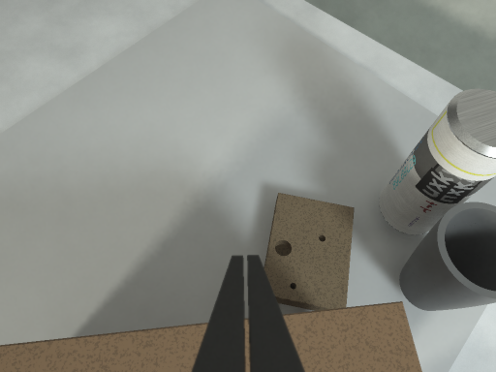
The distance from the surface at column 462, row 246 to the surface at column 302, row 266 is 12.1 cm.
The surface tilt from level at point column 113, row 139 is 0 deg.
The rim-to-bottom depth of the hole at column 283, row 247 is 1.0 cm.
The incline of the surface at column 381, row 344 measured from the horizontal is 0 deg.
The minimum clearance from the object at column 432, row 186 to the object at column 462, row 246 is 1.0 cm.
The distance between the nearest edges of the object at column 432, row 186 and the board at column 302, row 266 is 2.8 cm.
